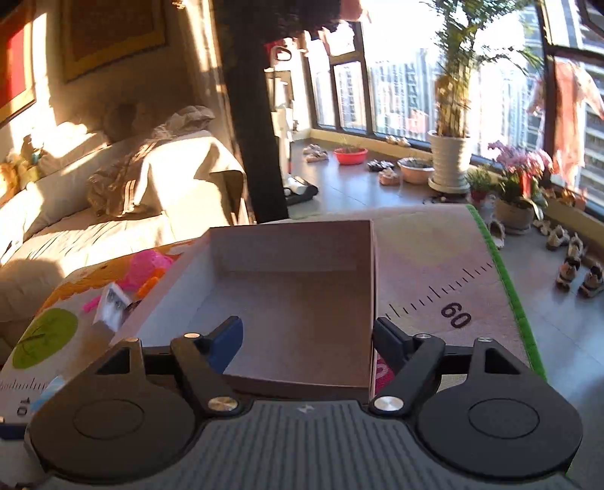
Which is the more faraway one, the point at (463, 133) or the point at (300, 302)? The point at (463, 133)
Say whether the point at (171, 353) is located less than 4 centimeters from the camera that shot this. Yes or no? No
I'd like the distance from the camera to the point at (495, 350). Around 7.1 centimeters
